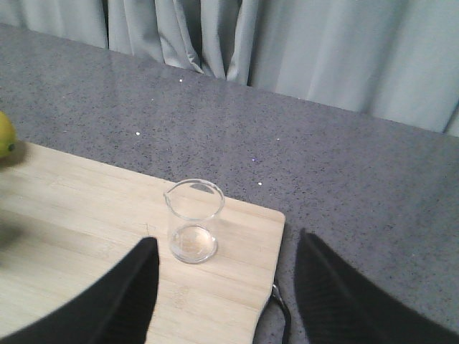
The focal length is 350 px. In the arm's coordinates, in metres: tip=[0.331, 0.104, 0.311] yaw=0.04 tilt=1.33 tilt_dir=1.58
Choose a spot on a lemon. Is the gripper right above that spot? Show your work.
Lemon: at (7, 129)
Spot straight below the gripper: below the image
Offset right in the image ≈ -0.218 m
Offset up in the image ≈ 0.248 m
Image right, in the arm's axes = (cos(yaw), sin(yaw)) = (cos(0.04), sin(0.04)) = (0.999, 0.040)
Image up, in the arm's axes = (-sin(yaw), cos(yaw)) = (-0.040, 0.999)
Move = offset right * image right + offset up * image up = -0.218 * (0.999, 0.040) + 0.248 * (-0.040, 0.999) = (-0.228, 0.239) m
Goal = tip + move = (0.331, 0.104) + (-0.228, 0.239) = (0.103, 0.343) m
Length of the move = sqrt((-0.228)^2 + 0.239^2) = 0.330 m
Lined up (within 0.02 m)? 0.330 >= 0.02, so no
